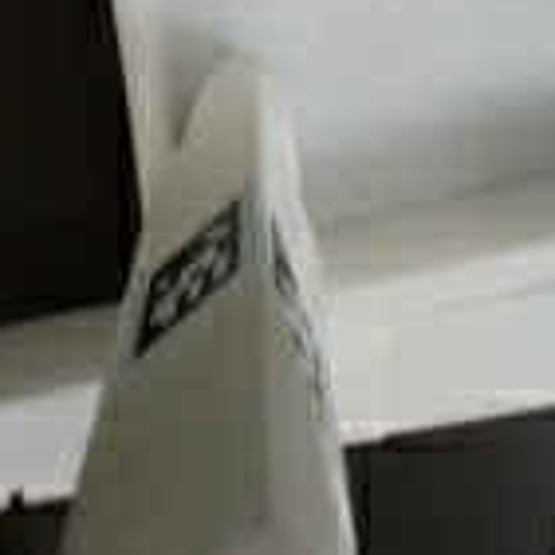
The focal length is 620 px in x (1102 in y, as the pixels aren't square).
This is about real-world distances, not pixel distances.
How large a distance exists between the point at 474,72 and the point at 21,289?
147 millimetres

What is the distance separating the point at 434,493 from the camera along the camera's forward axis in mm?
222

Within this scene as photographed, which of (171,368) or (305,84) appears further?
(305,84)

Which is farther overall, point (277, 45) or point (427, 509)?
point (427, 509)

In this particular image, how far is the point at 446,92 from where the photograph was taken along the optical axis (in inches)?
7.42

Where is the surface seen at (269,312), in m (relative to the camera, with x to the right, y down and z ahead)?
(-0.001, 0.003, 0.090)

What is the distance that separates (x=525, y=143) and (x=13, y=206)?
159 mm

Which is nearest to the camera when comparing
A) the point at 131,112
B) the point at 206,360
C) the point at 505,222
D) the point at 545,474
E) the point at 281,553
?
the point at 281,553

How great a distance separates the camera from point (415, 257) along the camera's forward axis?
178mm

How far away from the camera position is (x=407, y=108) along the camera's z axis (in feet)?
0.621

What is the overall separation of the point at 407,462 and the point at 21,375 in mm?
128

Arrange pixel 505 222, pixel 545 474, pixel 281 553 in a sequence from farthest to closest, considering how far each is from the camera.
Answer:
pixel 545 474
pixel 505 222
pixel 281 553

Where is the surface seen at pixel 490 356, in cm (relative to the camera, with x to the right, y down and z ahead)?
(6.0, 1.2, 17.9)

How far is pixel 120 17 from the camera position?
6.07 inches

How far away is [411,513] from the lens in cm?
22.4

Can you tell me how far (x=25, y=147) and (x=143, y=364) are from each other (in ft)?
0.366

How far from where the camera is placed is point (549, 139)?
0.631 feet

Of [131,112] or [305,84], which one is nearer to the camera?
[131,112]

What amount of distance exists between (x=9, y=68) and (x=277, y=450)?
0.146 meters

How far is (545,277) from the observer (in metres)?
0.174

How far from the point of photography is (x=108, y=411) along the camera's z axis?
3.80 inches

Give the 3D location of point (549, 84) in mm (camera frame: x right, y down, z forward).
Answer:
(81, -33, 189)

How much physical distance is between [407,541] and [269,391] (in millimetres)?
163
